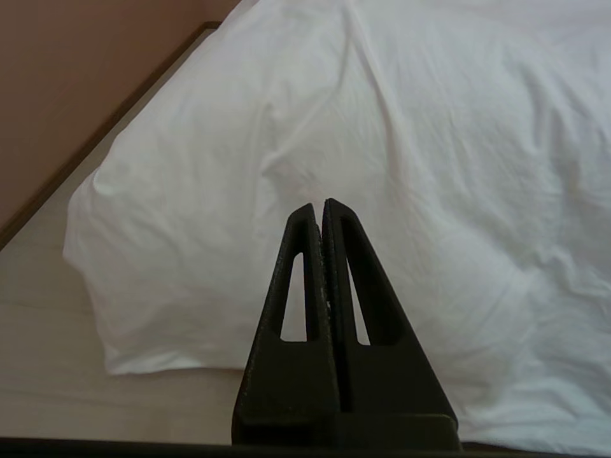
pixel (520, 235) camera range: 17 in
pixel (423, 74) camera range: 17 in
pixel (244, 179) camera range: 18 in
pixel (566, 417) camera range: 19 in
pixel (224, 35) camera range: 20 in
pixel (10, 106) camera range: 42 in
